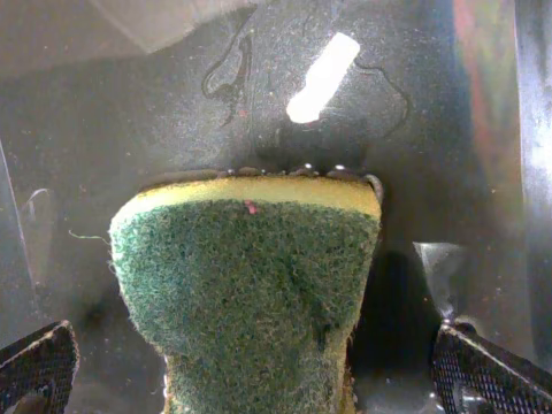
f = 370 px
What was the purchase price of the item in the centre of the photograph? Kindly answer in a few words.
The photograph cannot tell.
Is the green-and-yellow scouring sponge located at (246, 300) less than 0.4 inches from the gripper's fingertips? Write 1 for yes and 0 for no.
0
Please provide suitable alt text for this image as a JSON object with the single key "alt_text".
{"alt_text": "Close-up of a green-and-yellow scouring sponge on a wet, reflective grey surface between two dark gripper tips"}
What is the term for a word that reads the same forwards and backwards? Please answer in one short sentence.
Such a word is called a palindrome.
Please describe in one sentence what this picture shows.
A worn green-and-yellow scouring sponge rests on a wet, shiny dark grey surface, with the dark textured tips of a gripper visible at the lower left and lower right.
